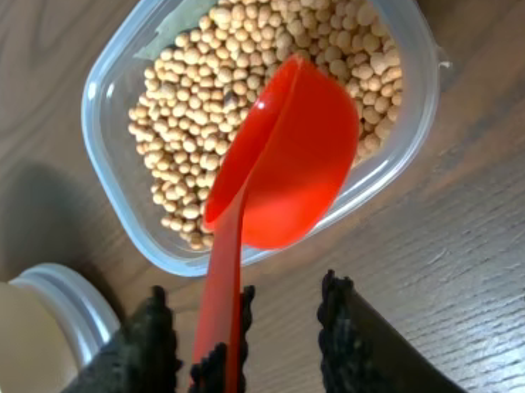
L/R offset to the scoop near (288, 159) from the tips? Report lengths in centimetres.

1.6 cm right

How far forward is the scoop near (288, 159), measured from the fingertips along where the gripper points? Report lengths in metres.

0.051 m

